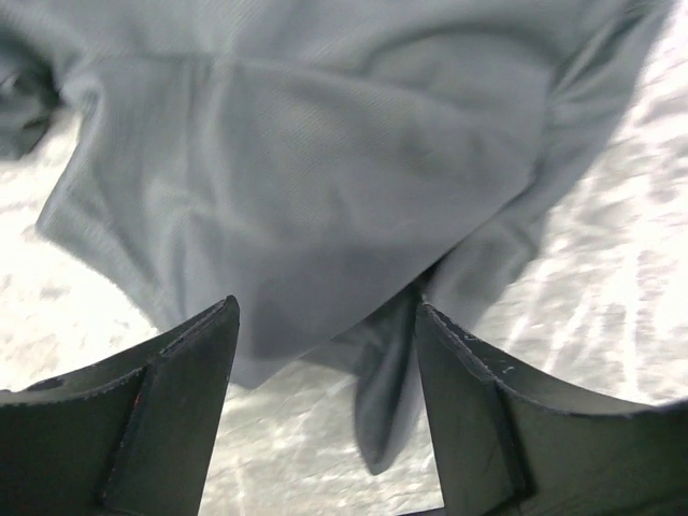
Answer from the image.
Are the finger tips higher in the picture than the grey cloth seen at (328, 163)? No.
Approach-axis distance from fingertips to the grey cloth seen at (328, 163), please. 1.9 inches.
